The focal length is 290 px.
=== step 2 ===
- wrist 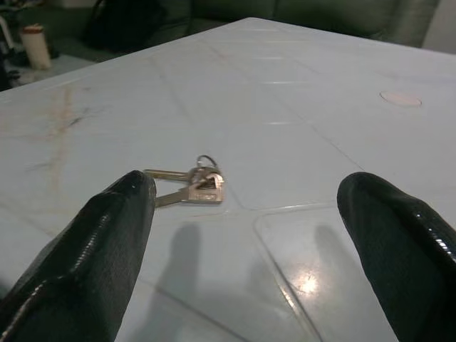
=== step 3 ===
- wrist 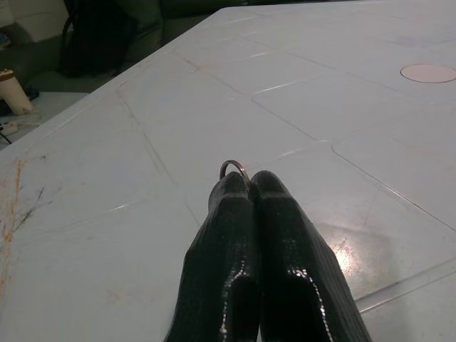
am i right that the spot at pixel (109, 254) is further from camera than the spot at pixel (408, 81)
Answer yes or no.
No

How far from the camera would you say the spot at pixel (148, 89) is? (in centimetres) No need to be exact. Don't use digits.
Thirty-four centimetres

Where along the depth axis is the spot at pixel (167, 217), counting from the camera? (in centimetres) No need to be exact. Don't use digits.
Seventeen centimetres

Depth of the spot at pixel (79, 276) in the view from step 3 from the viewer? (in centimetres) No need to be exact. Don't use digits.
Fifteen centimetres

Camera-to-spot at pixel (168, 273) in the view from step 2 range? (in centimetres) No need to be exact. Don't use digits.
Fourteen centimetres

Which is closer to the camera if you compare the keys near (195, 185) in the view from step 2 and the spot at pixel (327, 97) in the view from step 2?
The keys near (195, 185) in the view from step 2

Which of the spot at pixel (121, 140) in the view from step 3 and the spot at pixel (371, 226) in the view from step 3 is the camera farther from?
The spot at pixel (121, 140) in the view from step 3

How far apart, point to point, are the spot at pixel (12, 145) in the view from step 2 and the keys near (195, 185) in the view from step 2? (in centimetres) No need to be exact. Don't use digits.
Fifteen centimetres

